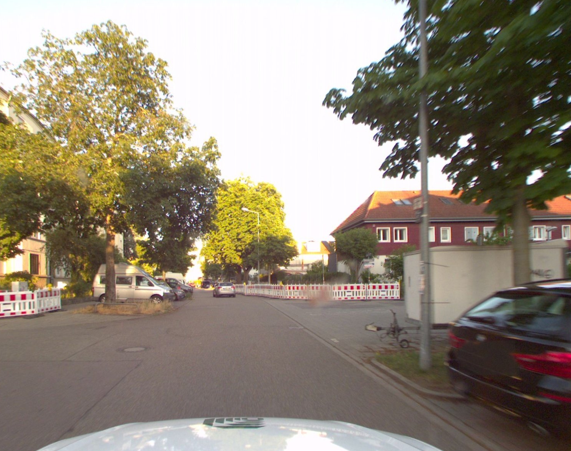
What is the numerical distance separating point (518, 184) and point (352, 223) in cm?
2805

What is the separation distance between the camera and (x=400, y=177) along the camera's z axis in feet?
28.4

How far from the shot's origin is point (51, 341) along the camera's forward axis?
27.8 feet

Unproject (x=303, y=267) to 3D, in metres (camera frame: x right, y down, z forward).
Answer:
(2.34, 6.44, 56.75)

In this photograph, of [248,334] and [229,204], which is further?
[229,204]

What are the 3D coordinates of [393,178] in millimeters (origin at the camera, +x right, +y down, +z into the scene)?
(2320, -978, 9020)

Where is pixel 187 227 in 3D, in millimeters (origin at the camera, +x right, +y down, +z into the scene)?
(-5681, 115, 20742)

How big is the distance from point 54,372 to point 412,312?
7.28 metres

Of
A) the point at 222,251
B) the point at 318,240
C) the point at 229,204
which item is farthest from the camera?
the point at 318,240

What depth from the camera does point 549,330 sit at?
3.24 metres

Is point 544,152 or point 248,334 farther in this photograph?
point 248,334

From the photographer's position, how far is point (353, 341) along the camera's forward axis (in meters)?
8.99

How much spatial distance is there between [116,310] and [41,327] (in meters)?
4.38

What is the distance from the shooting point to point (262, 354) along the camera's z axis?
722 cm

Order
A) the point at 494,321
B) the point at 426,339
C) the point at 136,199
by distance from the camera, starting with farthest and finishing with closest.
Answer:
1. the point at 136,199
2. the point at 426,339
3. the point at 494,321

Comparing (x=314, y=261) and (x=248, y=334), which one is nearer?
(x=248, y=334)

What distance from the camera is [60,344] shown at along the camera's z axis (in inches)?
308

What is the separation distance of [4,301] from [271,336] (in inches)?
452

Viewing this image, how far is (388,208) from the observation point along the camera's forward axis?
33.6 metres

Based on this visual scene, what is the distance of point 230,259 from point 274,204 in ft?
31.6

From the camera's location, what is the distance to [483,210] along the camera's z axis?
6698 mm

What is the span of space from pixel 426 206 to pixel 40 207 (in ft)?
45.9

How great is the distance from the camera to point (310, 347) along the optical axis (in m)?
8.23
